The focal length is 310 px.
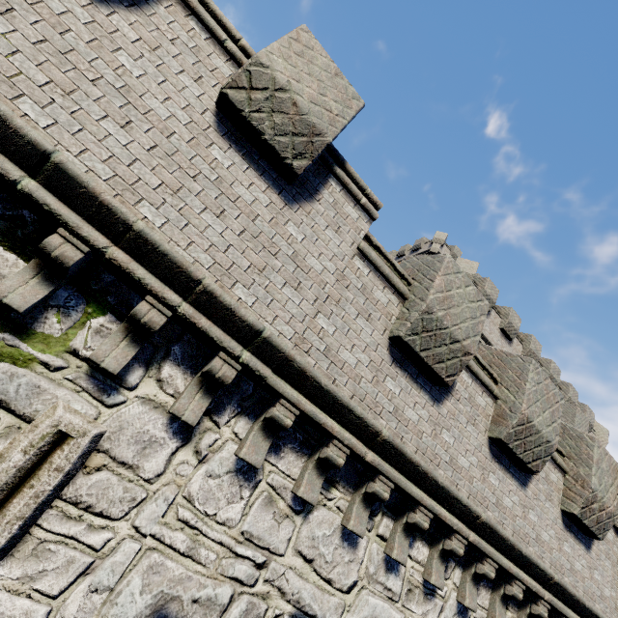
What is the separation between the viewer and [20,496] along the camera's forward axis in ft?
9.09

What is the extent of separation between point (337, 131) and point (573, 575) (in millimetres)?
9870

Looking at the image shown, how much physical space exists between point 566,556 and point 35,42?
11845 mm

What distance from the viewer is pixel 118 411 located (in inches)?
131

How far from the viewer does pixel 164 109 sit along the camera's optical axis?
363cm

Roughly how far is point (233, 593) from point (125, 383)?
2.77 metres

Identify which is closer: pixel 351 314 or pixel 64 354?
pixel 64 354

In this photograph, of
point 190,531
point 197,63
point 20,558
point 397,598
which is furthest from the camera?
point 397,598

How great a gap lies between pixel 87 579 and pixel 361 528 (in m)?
3.28

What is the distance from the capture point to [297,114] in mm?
4051

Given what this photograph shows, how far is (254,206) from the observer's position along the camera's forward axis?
4031 mm

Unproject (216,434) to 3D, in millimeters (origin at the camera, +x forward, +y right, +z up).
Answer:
(3801, -1134, -1538)

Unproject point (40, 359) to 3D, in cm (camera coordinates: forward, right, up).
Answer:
(307, -267, -50)

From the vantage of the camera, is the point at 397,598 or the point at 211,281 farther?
the point at 397,598

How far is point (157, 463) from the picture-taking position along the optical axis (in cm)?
343

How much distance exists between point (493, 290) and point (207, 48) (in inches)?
832

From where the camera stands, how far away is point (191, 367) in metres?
3.78

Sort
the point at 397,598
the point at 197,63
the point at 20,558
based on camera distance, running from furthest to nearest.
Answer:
the point at 397,598
the point at 197,63
the point at 20,558

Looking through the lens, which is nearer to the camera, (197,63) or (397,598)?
(197,63)

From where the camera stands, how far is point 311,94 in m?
4.17

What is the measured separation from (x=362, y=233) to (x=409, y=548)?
5.21 metres

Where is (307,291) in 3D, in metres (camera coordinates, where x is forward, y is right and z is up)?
(4.23, -0.02, 0.24)

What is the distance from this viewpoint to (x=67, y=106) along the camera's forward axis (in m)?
3.12
